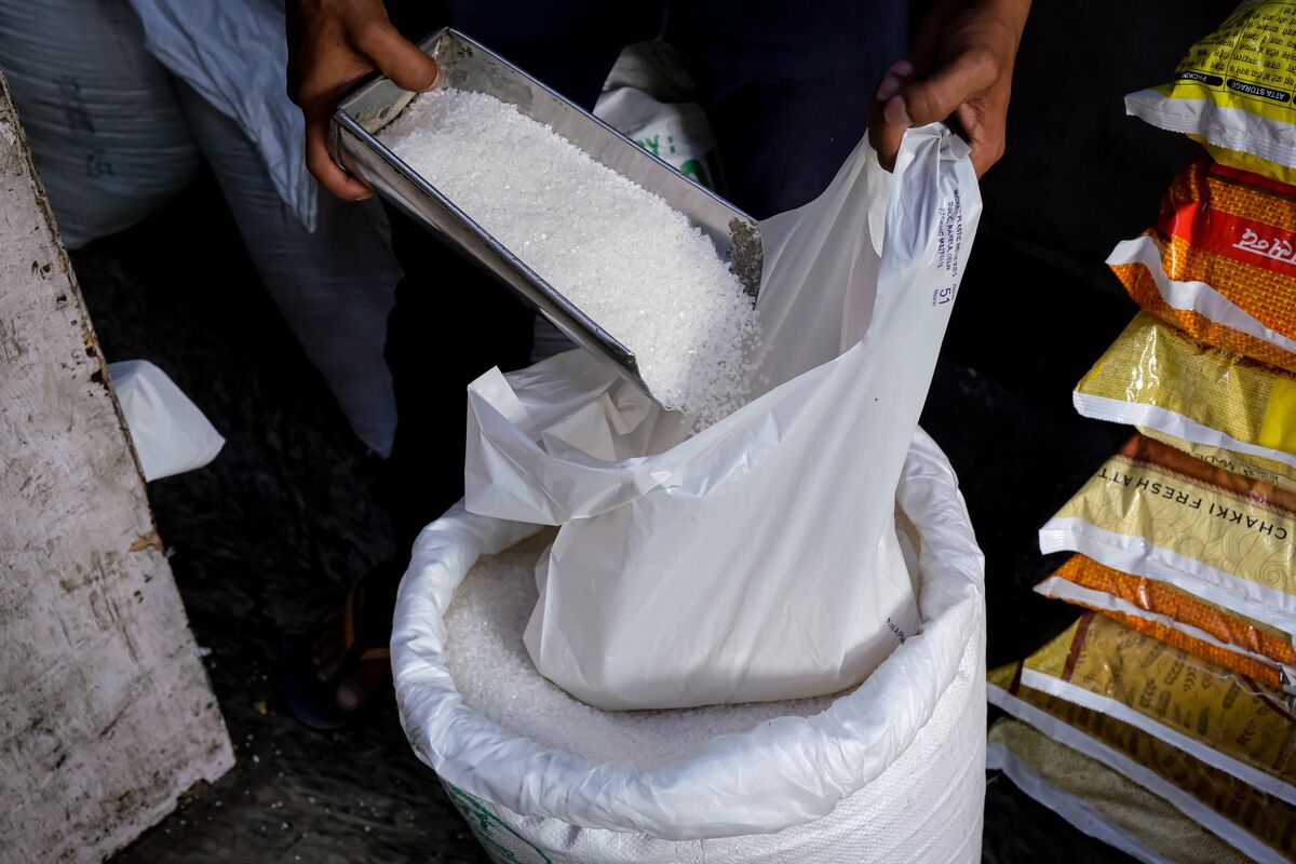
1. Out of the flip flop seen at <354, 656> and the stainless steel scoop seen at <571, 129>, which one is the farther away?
flip flop
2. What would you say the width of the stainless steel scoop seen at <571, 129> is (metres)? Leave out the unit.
0.1
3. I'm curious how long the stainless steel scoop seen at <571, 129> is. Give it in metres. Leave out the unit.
0.3
